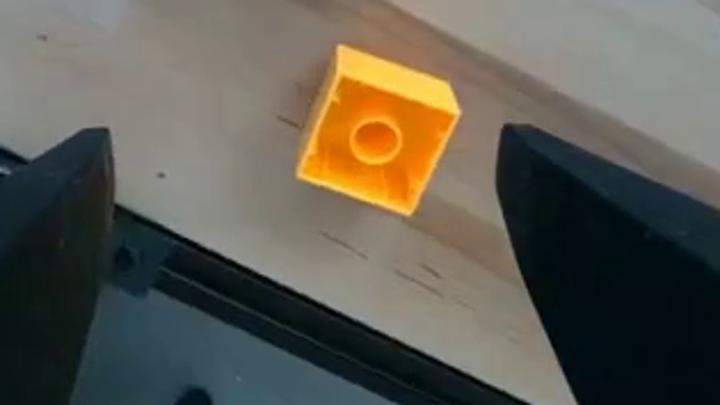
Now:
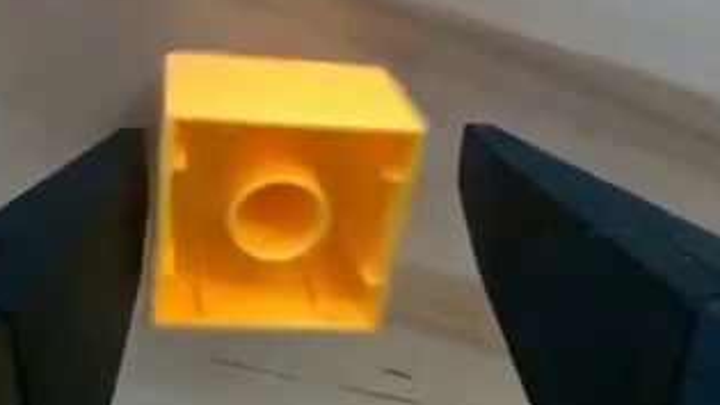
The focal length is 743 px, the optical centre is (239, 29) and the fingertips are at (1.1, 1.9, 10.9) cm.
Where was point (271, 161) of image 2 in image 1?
[379, 109]
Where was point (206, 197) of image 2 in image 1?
[343, 119]
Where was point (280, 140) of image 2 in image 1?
[386, 100]
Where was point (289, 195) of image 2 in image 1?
[383, 130]
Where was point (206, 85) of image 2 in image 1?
[357, 63]
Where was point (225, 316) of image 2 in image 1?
[332, 183]
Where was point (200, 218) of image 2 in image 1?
[336, 129]
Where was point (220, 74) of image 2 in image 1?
[364, 60]
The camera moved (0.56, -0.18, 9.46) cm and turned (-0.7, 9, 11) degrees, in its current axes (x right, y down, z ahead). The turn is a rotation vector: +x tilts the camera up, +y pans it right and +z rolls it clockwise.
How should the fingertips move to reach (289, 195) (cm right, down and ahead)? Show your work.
In image 1: (383, 130)
Lens distortion: small
Without the rotation = (383, 130) rotated by (0.7, -9, -11) degrees = (280, 101)
Shift in y = 101 - 195 = -94 px
Pixels from centre = 101 - 29 = 72 px
Depth = (focal length * move down - pixels from centre * move ahead) / shift = (743 * (-0.18) - 72 * 9.46) / (-94) = (-133.74 - 681.12) / (-94) = -814.86 / (-94) = 8.7 cm
Right of the camera = (x - centre x) * depth / focal length = (289 - 239) * 8.7 / 743 = 0.6 cm
Down from the camera = (y - centre y) * depth / focal length = (195 - 29) * 8.7 / 743 = 1.9 cm
Offset = (right, down, depth) - fingertips = (0.6, 1.9, 8.7) - (1.1, 1.9, 10.9) = (-0.5, 0.0, -2.2) cm
Between the fingers? yes
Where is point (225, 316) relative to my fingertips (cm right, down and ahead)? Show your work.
In image 1: (332, 183)
Lens distortion: small
Without the rotation = (332, 183) rotated by (0.7, -9, -11) degrees = (242, 163)
Shift in y = 163 - 316 = -153 px
Pixels from centre = 163 - 29 = 134 px
Depth = (focal length * move down - pixels from centre * move ahead) / shift = (743 * (-0.18) - 134 * 9.46) / (-153) = (-133.74 - 1267.64) / (-153) = -1401.38 / (-153) = 9.2 cm
Right of the camera = (x - centre x) * depth / focal length = (225 - 239) * 9.2 / 743 = -0.2 cm
Down from the camera = (y - centre y) * depth / focal length = (316 - 29) * 9.2 / 743 = 3.6 cm
Offset = (right, down, depth) - fingertips = (-0.2, 3.6, 9.2) - (1.1, 1.9, 10.9) = (-1.3, 1.7, -1.7) cm
Between the fingers? yes
